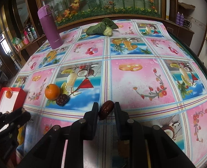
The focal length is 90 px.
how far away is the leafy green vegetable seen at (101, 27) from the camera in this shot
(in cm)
In this image, the depth of the leafy green vegetable seen at (101, 27) is roughly 30.3 cm.
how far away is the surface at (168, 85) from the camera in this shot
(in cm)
In this image, the depth of the surface at (168, 85) is roughly 14.3 cm.
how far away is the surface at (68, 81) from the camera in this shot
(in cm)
In this image, the depth of the surface at (68, 81) is roughly 19.1 cm.
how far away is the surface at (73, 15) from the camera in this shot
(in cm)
In this image, the depth of the surface at (73, 15) is roughly 89.5 cm.
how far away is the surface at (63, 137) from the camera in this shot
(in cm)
In this image, the depth of the surface at (63, 137) is roughly 6.1 cm.
